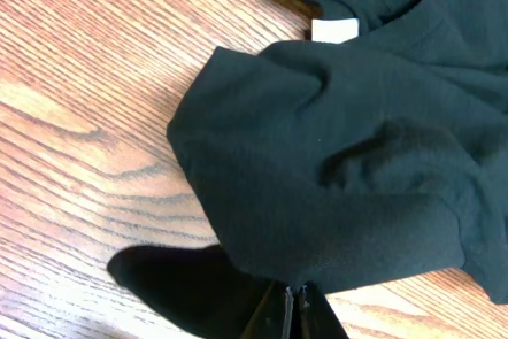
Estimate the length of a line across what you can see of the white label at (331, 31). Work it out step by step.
Actual span ≈ 3.0 cm
Edge pixels: (310, 31), (359, 31)
Apparent span = 359 − 310 = 49 px
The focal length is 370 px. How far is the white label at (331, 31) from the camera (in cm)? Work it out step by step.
Distance = focal length × actual span ÷ apparent span = 370 × 3.0 ÷ 49 = 22.7 cm
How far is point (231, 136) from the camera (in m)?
0.191
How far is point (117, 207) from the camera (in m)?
0.221
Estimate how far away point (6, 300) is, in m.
0.212
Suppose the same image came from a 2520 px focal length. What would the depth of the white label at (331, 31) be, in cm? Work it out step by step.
Distance = focal length × actual span ÷ apparent span = 2520 × 3.0 ÷ 49 = 154.3 cm
